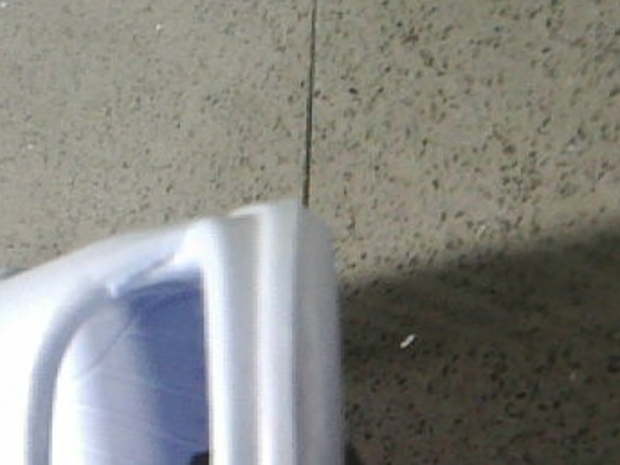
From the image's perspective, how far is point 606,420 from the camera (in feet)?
0.71

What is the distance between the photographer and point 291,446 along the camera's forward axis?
71mm

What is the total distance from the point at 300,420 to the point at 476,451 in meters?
0.18

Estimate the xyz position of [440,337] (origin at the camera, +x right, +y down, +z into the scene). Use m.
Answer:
(0.037, 0.030, 0.254)

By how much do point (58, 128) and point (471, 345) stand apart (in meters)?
0.27

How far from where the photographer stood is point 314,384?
0.233 feet

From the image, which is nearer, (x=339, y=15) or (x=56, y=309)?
(x=56, y=309)

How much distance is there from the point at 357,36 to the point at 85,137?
0.16 meters

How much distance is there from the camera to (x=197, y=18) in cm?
38.2

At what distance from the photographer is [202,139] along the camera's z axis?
1.163 ft

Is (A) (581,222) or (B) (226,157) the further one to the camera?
(B) (226,157)

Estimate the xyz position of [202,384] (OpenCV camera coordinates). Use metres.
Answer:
(-0.015, 0.021, 0.119)

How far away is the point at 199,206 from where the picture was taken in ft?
1.13

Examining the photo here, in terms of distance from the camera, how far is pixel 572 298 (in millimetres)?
231

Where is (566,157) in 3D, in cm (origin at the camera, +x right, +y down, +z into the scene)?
(6.9, -2.0, 24.5)

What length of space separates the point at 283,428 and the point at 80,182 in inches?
13.99

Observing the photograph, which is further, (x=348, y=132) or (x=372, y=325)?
(x=348, y=132)

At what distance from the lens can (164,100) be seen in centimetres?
38.0

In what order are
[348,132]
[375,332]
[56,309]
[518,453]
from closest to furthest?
1. [56,309]
2. [518,453]
3. [375,332]
4. [348,132]

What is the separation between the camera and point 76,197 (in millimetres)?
405

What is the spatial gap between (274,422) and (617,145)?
19.0cm

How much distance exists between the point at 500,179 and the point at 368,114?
0.195 ft

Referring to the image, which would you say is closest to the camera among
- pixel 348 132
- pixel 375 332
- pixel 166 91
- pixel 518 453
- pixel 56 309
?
pixel 56 309
